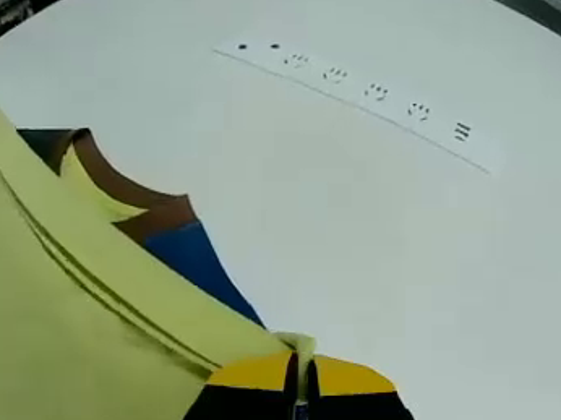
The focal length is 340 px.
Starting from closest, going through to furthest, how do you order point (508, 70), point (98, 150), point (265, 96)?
point (98, 150) < point (265, 96) < point (508, 70)

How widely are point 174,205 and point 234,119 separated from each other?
90 mm

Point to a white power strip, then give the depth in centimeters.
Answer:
(360,96), 28.1 centimeters

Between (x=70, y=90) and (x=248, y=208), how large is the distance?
0.24m

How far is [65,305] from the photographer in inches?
6.11

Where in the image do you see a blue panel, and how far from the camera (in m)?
(193, 260), 0.183 m

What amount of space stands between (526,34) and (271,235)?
0.62m

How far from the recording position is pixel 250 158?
0.23m

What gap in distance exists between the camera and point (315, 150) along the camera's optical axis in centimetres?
24.0

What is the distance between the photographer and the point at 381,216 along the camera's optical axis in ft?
0.69

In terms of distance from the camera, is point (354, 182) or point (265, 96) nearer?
point (354, 182)

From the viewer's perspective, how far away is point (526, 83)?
1.090 ft

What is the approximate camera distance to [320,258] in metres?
0.19

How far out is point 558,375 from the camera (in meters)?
0.14

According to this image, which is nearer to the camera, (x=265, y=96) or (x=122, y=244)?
(x=122, y=244)

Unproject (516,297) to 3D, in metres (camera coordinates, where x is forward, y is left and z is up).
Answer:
(0.176, -0.150, -0.058)

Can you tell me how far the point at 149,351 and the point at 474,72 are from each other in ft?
1.34

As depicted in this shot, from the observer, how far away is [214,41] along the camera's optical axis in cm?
33.1

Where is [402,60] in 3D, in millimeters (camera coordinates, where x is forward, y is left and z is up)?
(325, -131, 160)
